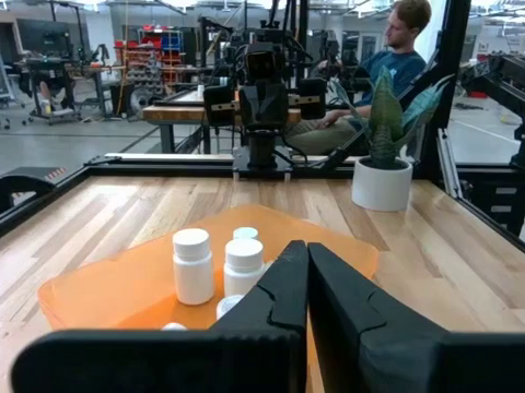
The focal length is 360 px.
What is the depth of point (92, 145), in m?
3.82
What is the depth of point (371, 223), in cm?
56.9
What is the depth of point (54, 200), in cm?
63.4
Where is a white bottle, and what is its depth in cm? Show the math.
Position in the image: (193, 266)
Opposite edges: (190, 228), (195, 303)
Size in pixels = sqrt((195 - 190)^2 + (303 - 228)^2) = 75 px
Actual size ≈ 7.9 cm
Depth = focal length * actual size / size in pixels = 360 * 7.9 / 75 = 37.9 cm
